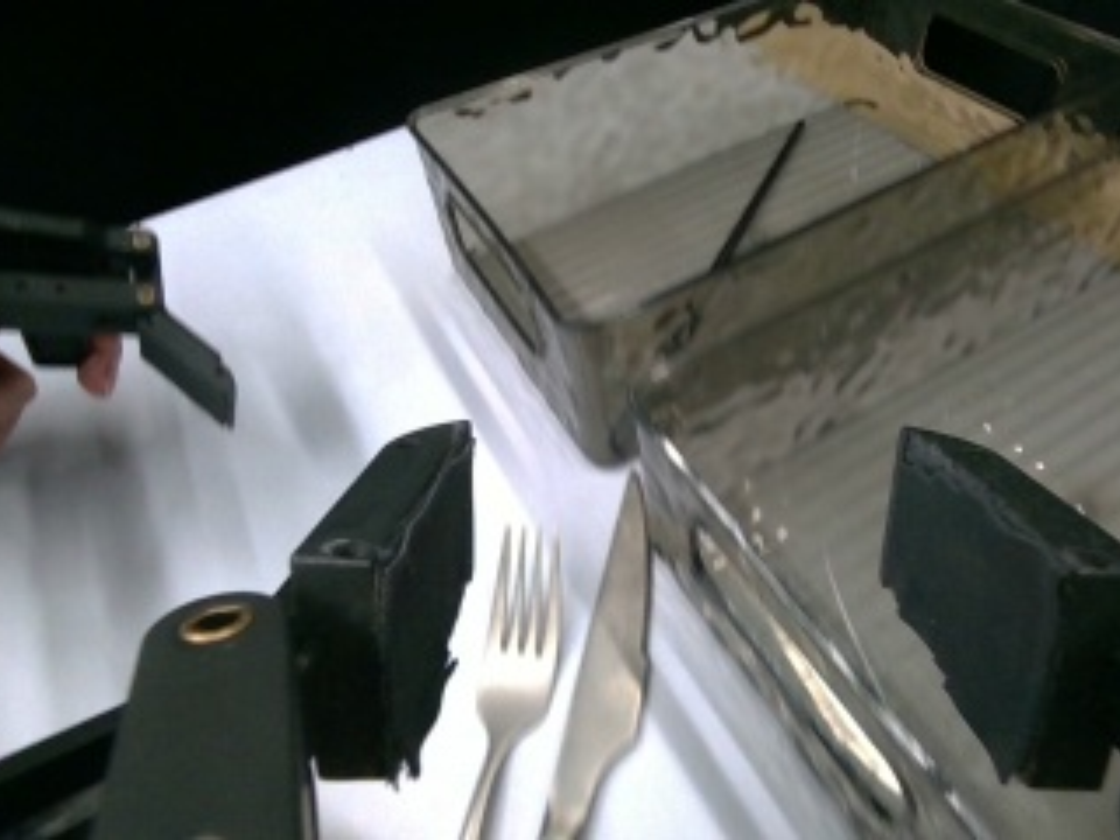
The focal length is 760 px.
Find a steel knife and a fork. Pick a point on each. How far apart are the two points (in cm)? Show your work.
Steel knife: at (603, 726), depth ≈ 22.5 cm
Fork: at (519, 656), depth ≈ 24.4 cm
Offset across the image ≈ 3.1 cm
Depth offset = 24.4 - 22.5 = 1.9 cm
Total distance = sqrt(offset across the image^2 + depth offset^2) = sqrt(3.1^2 + 1.9^2) = 3.6 cm
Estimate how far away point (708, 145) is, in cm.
40.4
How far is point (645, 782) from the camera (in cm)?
21.6
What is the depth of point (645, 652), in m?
0.239
